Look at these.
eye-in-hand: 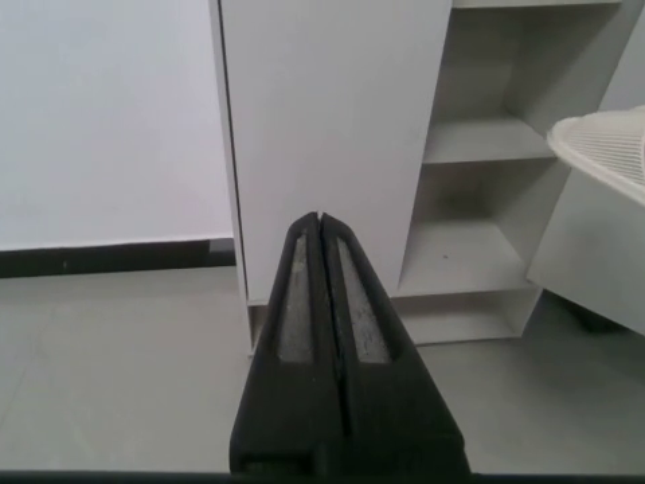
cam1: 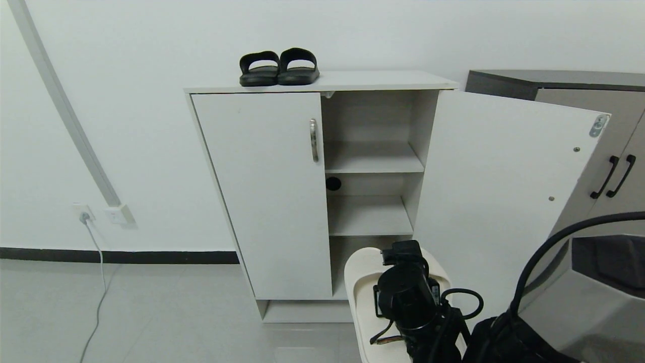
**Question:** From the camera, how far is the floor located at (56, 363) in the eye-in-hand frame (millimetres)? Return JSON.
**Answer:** {"answer_mm": 800}

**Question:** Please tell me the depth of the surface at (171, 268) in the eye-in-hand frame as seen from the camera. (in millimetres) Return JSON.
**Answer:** {"answer_mm": 995}

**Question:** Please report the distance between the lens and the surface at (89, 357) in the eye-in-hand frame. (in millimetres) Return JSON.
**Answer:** {"answer_mm": 815}

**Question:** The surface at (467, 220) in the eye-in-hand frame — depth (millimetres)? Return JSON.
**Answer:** {"answer_mm": 916}

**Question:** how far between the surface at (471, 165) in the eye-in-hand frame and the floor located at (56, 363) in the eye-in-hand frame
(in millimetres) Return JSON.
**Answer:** {"answer_mm": 932}

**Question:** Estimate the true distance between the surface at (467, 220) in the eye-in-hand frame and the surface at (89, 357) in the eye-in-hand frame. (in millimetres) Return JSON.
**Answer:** {"answer_mm": 801}

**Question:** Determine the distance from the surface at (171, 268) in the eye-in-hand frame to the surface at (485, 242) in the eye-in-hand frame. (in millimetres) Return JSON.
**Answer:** {"answer_mm": 680}

